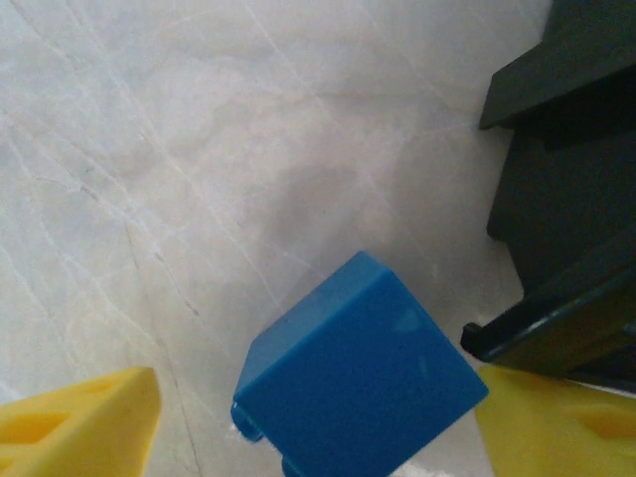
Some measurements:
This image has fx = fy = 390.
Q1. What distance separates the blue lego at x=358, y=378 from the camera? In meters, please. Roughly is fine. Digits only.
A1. 0.07

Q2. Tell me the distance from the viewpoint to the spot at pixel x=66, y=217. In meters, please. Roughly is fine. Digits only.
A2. 0.10

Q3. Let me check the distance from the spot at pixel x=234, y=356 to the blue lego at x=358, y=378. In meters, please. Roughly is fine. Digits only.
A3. 0.04

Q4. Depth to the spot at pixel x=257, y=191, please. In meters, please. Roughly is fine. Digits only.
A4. 0.10

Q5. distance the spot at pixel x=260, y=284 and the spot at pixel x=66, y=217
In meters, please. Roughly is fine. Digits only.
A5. 0.05

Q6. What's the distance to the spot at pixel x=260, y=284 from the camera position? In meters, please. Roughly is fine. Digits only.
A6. 0.10

